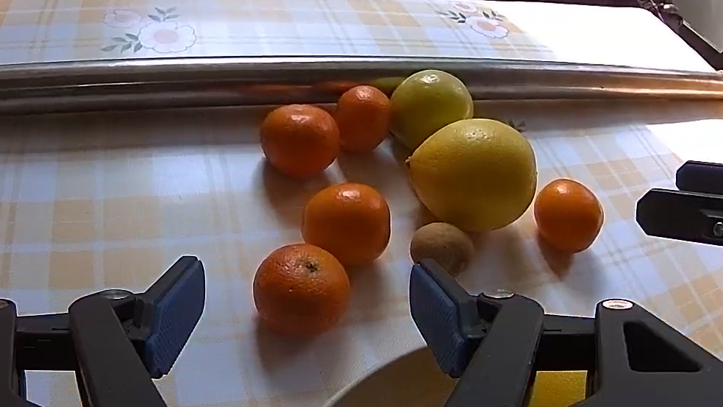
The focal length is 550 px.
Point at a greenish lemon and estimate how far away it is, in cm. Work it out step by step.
Pixel: (431, 108)
Endpoints: (389, 126), (462, 83)
Size in the image = √((462 − 389)² + (126 − 83)²) = 85 px
Physical size ≈ 4.7 cm
Depth = focal length × physical size ÷ size in the image = 550 × 4.7 ÷ 85 = 30.4 cm
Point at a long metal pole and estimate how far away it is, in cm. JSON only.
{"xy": [21, 92], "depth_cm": 26.0}
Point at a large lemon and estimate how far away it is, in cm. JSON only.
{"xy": [474, 174], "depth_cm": 24.3}
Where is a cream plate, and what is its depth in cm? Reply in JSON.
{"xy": [374, 391], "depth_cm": 17.3}
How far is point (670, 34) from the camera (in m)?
0.556
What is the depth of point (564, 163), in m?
0.327
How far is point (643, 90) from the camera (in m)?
0.391
